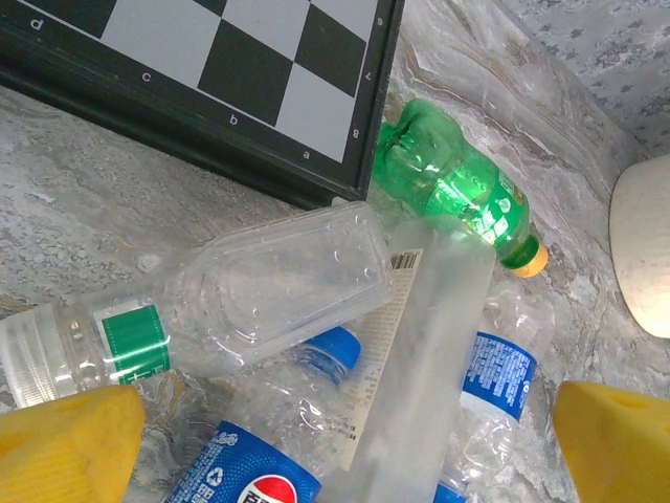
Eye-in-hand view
(1) If a cursor moved straight across the picture from left to right, would it pass the green label at (136, 343) before the Pepsi bottle at (246, 472)?
Solution: Yes.
(2) If depth is the z coordinate along the optical axis, pointing away from the lens, is the depth of the tall frosted bottle at (434, 346) higher than that of the green label at (136, 343)?
Solution: Yes.
(3) In the camera's image, would moving the green bottle at (461, 195) straight to the right head it toward the Pepsi bottle at (246, 472)?
Solution: No.
(4) Spin the picture a full turn in its own plane. Which side of the green bottle at (461, 195) is the green label at (136, 343) on then, right or left?
Solution: Left.
